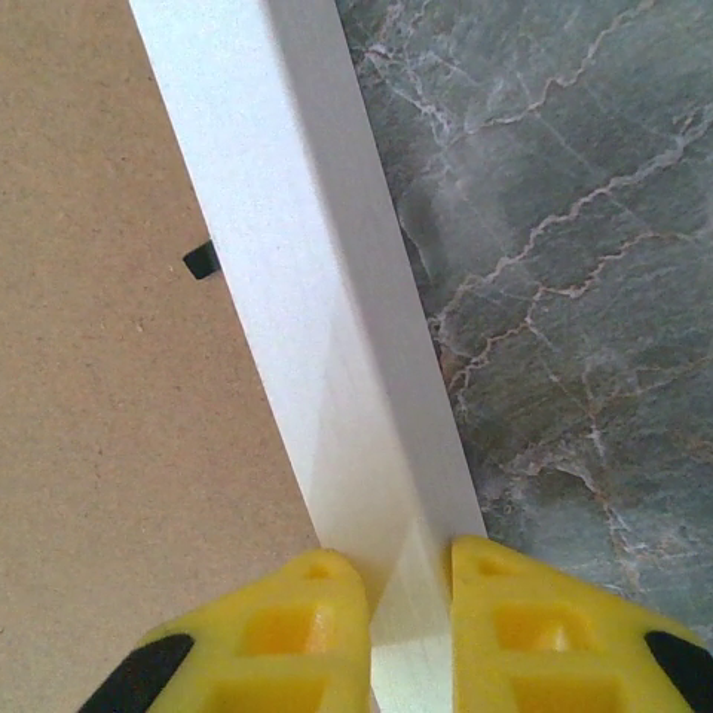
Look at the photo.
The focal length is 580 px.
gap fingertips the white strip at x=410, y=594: 8 millimetres
